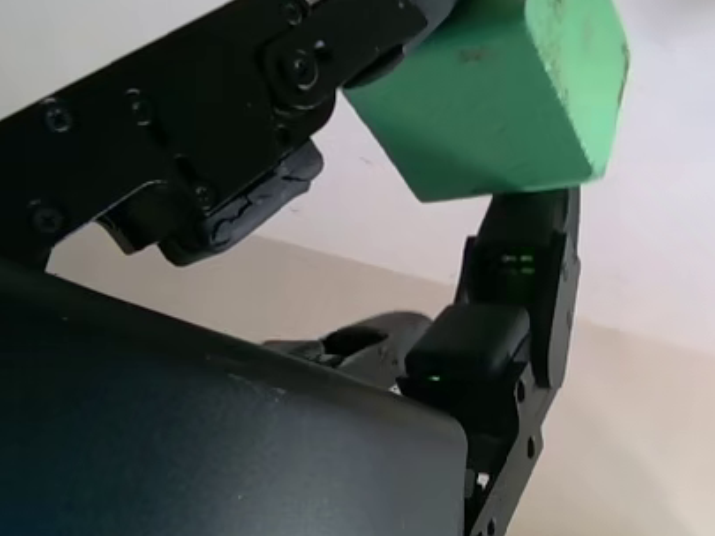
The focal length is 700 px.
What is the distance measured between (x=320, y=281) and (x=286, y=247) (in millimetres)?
43

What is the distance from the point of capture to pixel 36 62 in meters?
0.48

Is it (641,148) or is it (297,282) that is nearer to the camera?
(641,148)

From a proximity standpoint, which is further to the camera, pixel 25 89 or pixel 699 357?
pixel 699 357

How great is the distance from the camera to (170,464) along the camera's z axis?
63 millimetres

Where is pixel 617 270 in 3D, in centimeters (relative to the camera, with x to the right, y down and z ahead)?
(21.8, 0.2, 56.9)

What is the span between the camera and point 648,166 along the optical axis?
1.442 feet

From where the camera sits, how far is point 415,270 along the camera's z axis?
645 mm

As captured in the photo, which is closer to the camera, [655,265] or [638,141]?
[638,141]

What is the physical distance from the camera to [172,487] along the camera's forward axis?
6.3cm

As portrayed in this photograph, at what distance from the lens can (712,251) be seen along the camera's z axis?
0.51 meters

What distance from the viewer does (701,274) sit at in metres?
0.54

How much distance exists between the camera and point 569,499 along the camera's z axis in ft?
2.03

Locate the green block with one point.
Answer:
(507, 64)

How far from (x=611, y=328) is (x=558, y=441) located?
0.412 feet

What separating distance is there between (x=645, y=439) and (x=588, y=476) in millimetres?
69

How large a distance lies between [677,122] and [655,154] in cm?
3.2

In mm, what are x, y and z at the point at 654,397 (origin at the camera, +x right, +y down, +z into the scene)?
(287, 126, 654)
